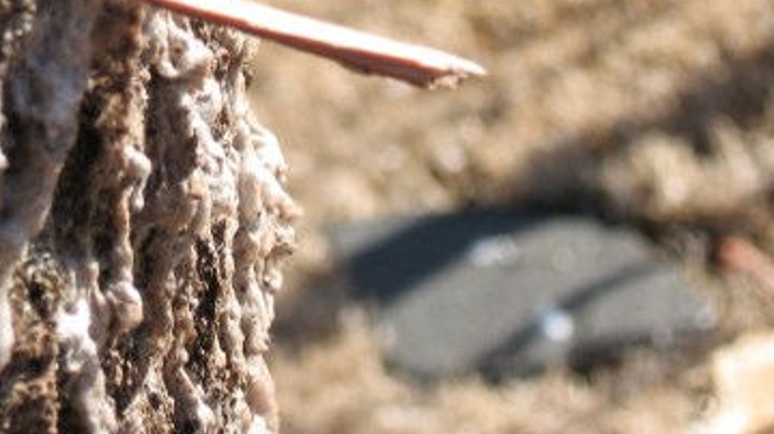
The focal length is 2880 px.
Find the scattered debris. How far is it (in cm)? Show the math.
Location: (514, 291)
Edge pixels: (347, 273), (712, 312)
Apparent span = sqrt((712 - 347)**2 + (312 - 273)**2) = 367 px
Real span ~ 25.0 cm
Distance from the camera = focal length * real span / apparent span = 2880 * 25.0 / 367 = 196.2 cm
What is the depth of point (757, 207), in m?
1.986
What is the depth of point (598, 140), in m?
2.073
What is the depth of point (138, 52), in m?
1.004
